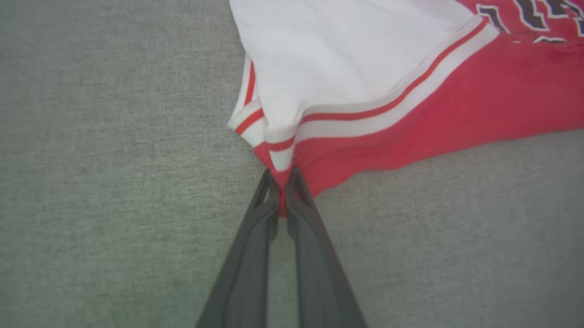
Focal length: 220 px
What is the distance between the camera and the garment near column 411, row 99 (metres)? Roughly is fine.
0.12 metres
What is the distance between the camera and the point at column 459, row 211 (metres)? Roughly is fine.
0.12 metres
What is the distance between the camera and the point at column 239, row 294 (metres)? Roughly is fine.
0.05 metres
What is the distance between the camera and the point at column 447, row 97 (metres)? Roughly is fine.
0.13 metres
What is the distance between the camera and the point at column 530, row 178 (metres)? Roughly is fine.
0.13 metres
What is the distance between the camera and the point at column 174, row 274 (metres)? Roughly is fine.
0.10 metres
